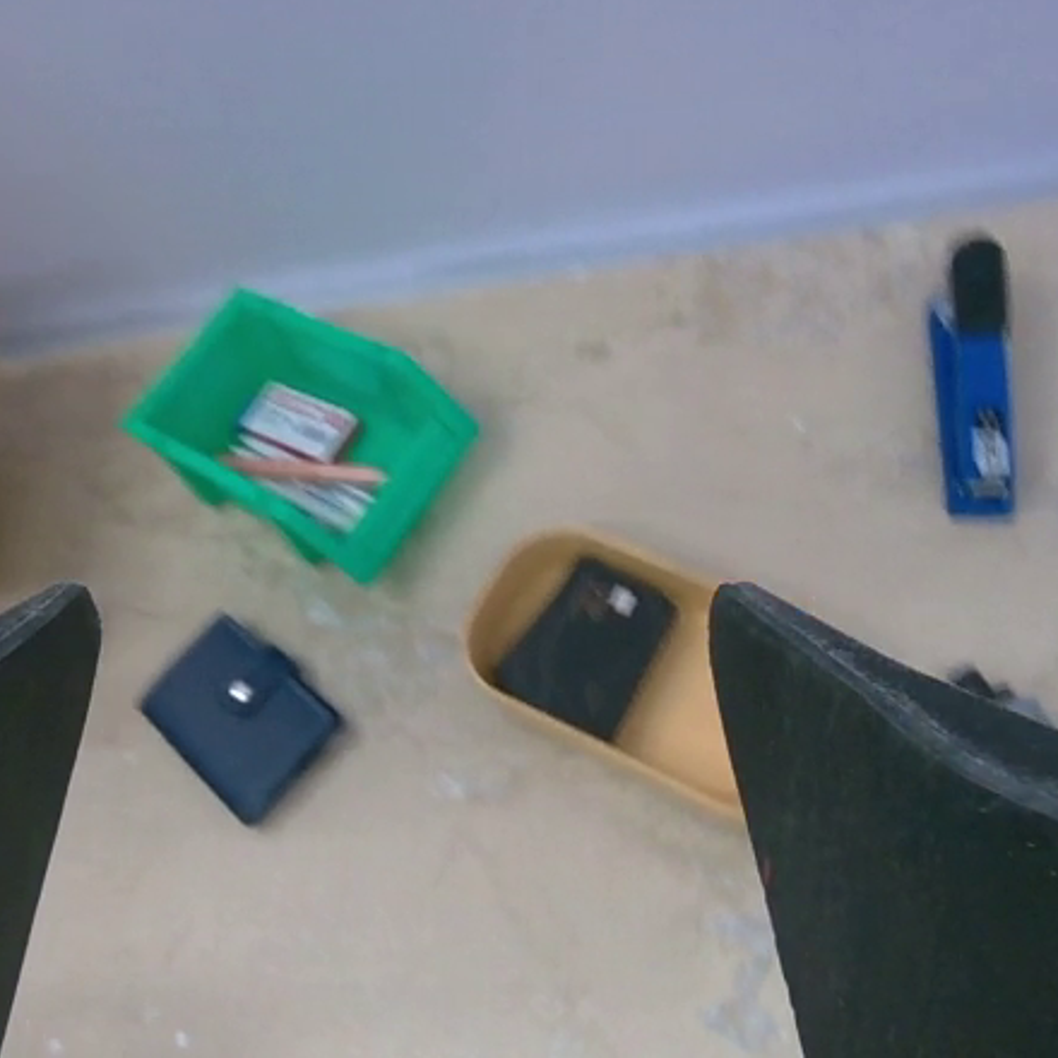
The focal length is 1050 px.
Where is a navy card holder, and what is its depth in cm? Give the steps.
Pixel: (239, 715)
Edges: (192, 765), (294, 663)
Size in the image = sqrt((294 - 192)^2 + (765 - 663)^2) = 144 px
Real size ≈ 7.9 cm
Depth = focal length * real size / size in the image = 1050 * 7.9 / 144 = 57.6 cm
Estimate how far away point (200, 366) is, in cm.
65.4
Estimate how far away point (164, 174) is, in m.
0.698
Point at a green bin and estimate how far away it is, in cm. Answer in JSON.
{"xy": [260, 342], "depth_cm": 67.4}
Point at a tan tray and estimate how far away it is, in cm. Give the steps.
Pixel: (664, 746)
Edges: (591, 748), (677, 568)
Size in the image = sqrt((677 - 591)^2 + (748 - 568)^2) = 199 px
Real size ≈ 10.2 cm
Depth = focal length * real size / size in the image = 1050 * 10.2 / 199 = 53.8 cm
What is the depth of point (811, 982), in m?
0.113
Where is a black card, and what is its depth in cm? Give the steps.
Pixel: (573, 672)
Edges: (551, 712), (623, 573)
Size in the image = sqrt((623 - 551)^2 + (712 - 573)^2) = 157 px
Real size ≈ 8.3 cm
Depth = focal length * real size / size in the image = 1050 * 8.3 / 157 = 55.5 cm
